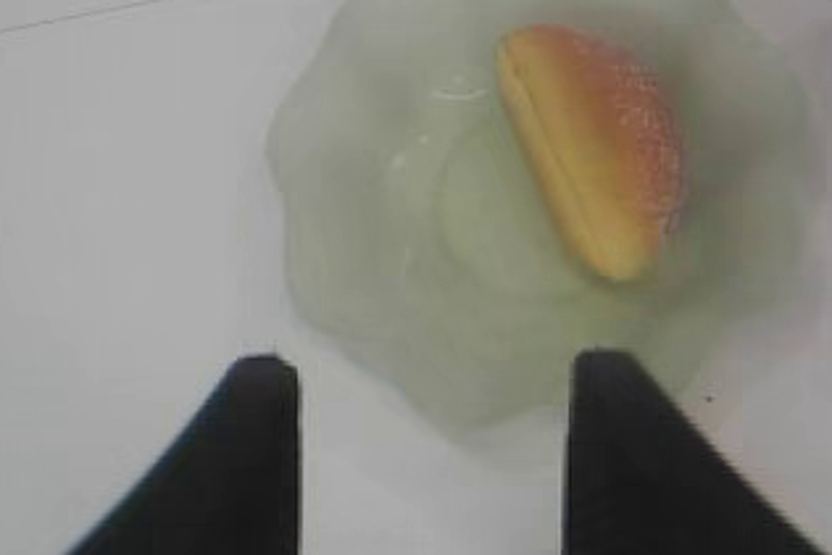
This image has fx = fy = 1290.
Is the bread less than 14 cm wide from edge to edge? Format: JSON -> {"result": true}
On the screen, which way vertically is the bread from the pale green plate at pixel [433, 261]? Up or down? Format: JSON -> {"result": "up"}
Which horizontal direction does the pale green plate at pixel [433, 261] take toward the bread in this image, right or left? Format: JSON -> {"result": "right"}
